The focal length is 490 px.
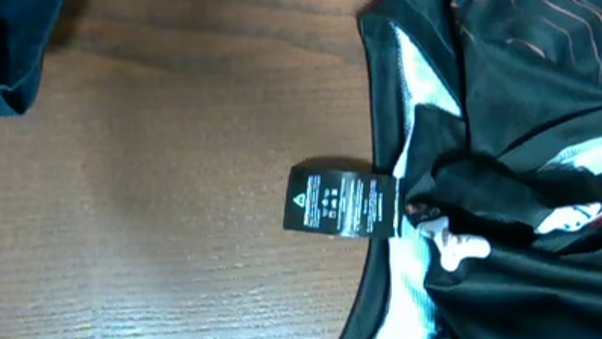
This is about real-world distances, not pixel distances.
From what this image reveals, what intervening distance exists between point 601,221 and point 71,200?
24.0 centimetres

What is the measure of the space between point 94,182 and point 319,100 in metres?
0.111

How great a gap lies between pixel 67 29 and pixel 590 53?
0.263 metres

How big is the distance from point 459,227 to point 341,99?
0.084m

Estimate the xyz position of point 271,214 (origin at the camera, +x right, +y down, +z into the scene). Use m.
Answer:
(-0.014, 0.021, 0.231)

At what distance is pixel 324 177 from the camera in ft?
0.773

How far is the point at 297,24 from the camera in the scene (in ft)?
0.785

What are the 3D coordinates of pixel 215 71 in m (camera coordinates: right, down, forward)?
(-0.040, -0.045, 0.228)

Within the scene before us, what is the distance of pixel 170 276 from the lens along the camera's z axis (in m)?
0.218

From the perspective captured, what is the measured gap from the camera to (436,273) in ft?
0.788

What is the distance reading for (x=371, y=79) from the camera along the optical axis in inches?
9.66

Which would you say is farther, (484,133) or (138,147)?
(484,133)

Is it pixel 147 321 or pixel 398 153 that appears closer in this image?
pixel 147 321

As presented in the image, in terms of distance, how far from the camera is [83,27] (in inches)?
8.47

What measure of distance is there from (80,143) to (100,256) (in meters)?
0.051

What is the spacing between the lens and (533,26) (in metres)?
0.264

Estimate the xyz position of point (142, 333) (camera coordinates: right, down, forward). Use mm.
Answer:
(-71, 74, 214)

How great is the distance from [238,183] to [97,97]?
0.242 ft

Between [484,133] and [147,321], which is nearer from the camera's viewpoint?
[147,321]

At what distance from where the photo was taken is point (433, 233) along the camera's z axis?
0.773 ft

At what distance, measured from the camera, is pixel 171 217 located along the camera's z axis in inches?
8.65
